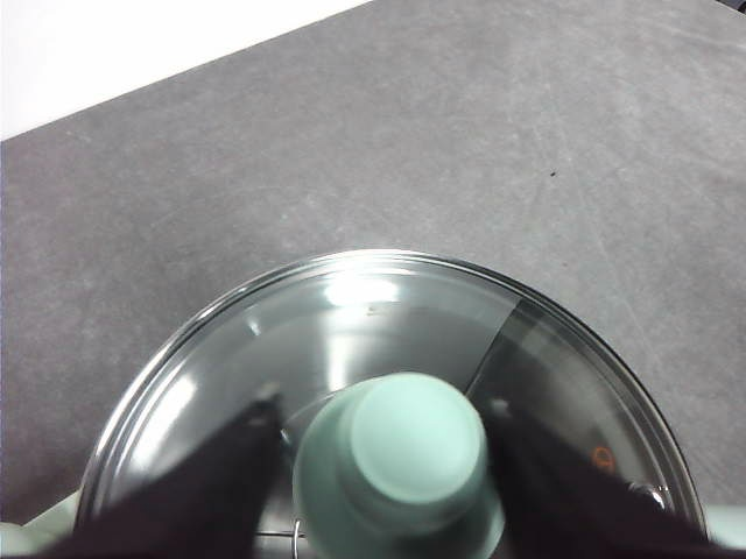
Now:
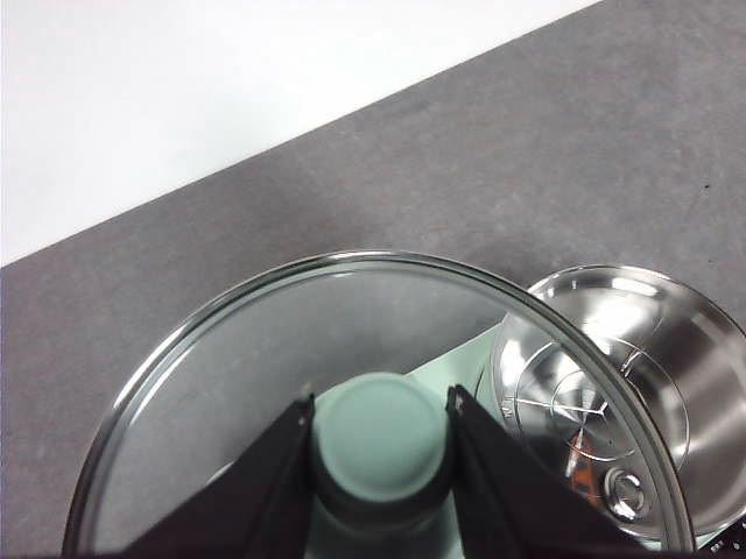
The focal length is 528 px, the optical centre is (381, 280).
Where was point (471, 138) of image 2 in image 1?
[253, 132]
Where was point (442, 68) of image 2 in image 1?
[220, 53]
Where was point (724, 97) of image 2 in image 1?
[564, 75]
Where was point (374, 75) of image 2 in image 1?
[110, 54]
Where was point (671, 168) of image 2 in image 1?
[509, 155]
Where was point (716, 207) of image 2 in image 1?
[566, 198]
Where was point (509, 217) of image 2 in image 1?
[300, 228]
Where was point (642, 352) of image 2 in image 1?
hidden
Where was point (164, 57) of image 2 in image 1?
out of view
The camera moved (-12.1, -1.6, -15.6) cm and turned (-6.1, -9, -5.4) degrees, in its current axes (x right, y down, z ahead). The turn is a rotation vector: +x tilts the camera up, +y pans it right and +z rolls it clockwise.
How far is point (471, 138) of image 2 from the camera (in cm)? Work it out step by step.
Match in image 1: (253, 132)
Lens distortion: small
Corrected for the turn = (253, 132) rotated by (6.1, 9, 5.4) degrees = (352, 66)
Shift in x = 352 − 471 = -119 px
Pixels from centre = 352 − 381 = -29 px
Depth = (focal length × move right − pixels from centre × move ahead) / shift = (528 × (-12.1) − (-29) × (-15.6)) / (-119) = (-6388.8 − 452.4) / (-119) = -6841.2 / (-119) = 57.5 cm
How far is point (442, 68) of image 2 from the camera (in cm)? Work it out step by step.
Match in image 1: (220, 53)
Lens distortion: small
Corrected for the turn = (220, 53) rotated by (6.1, 9, 5.4) degrees = (326, -19)
Shift in x = 326 − 442 = -116 px
Pixels from centre = 326 − 381 = -55 px
Depth = (focal length × move right − pixels from centre × move ahead) / shift = (528 × (-12.1) − (-55) × (-15.6)) / (-116) = (-6388.8 − 858) / (-116) = -7246.8 / (-116) = 62.5 cm
